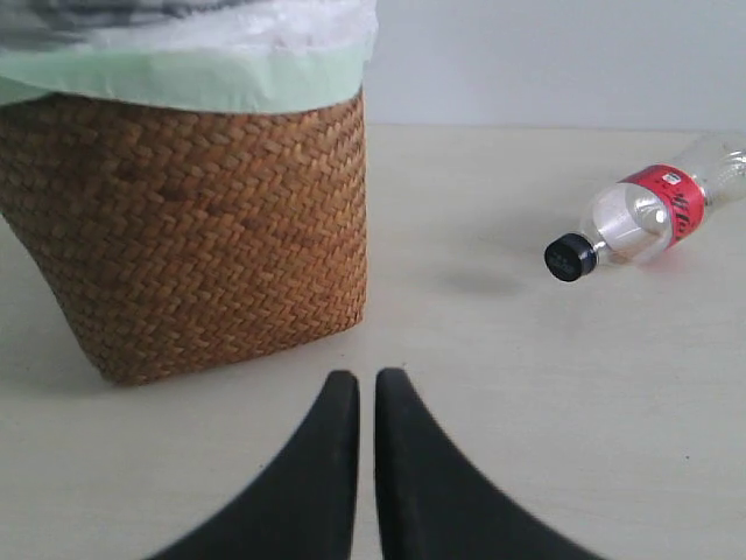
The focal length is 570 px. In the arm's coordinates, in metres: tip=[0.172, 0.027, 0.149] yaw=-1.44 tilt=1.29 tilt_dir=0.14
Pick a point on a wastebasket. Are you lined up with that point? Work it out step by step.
Wastebasket: pixel (188, 223)
Where the gripper would land if lowered straight down: below the picture
Gap right in the picture ≈ -0.085 m
Gap up in the picture ≈ 0.146 m
Picture right, in the arm's axes = (cos(yaw), sin(yaw)) = (cos(-1.44), sin(-1.44)) = (0.130, -0.991)
Picture up, in the arm's axes = (-sin(yaw), cos(yaw)) = (0.991, 0.130)
Move = gap right * picture right + gap up * picture up = -0.085 * (0.130, -0.991) + 0.146 * (0.991, 0.130) = (0.134, 0.103) m
Goal = tip + move = (0.172, 0.027) + (0.134, 0.103) = (0.306, 0.130) m
Length of the move = sqrt(0.134^2 + 0.103^2) = 0.169 m
Lined up (within 0.02 m)? 0.169 >= 0.02, so no
